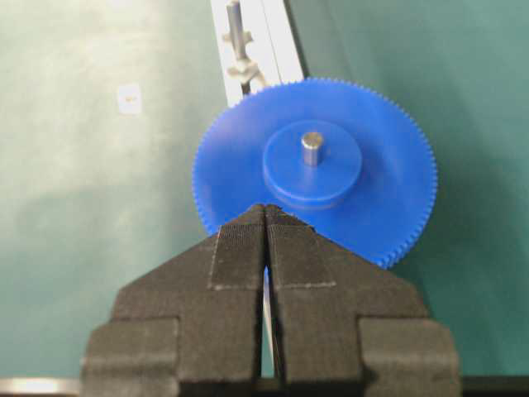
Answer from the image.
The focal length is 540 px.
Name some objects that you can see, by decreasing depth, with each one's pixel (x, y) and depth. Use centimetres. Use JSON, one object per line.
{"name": "blue plastic gear", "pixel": [373, 192], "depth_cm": 31.3}
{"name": "metal bolt", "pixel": [312, 141], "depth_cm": 30.1}

